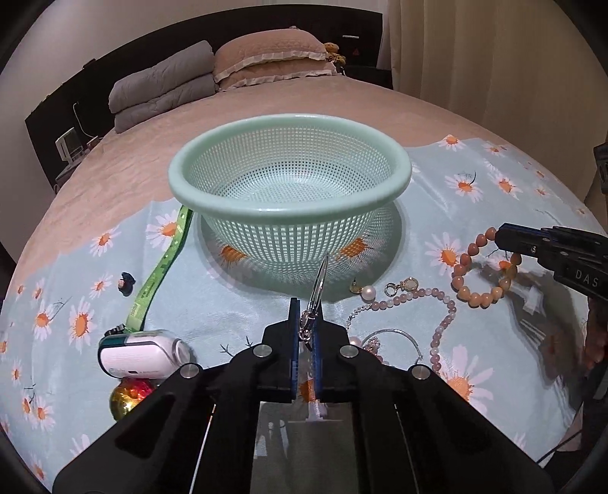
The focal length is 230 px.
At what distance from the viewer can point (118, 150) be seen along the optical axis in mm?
554

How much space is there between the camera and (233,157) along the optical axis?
250mm

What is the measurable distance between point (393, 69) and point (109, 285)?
183.6 cm

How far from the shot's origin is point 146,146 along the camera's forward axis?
1.623 feet

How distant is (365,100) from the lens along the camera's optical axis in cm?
58.0

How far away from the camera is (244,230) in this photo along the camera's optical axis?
139 millimetres

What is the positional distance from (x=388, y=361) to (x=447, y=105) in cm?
153.7

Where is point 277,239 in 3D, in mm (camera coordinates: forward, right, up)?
(145, -16, 5)

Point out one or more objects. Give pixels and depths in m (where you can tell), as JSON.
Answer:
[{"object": "thin silver hoop earring", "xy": [319, 282]}, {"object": "small pearl earring", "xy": [367, 292], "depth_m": 0.176}, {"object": "mint green plastic mesh basket", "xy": [288, 190]}, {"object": "pink bead necklace", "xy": [452, 309]}, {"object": "gold clasp charm", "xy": [402, 284], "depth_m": 0.183}, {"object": "green printed ribbon", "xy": [159, 273], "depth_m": 0.189}]

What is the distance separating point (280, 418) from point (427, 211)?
245 millimetres

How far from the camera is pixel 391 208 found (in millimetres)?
242

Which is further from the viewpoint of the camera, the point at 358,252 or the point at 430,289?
the point at 358,252

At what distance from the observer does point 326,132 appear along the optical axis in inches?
10.21

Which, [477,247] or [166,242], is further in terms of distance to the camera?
[166,242]

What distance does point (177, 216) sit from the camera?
9.45 inches

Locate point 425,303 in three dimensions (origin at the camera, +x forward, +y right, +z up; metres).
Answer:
(0.168, 0.099, -0.046)

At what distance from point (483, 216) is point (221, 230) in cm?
29.2

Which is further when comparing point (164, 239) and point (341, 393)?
point (164, 239)
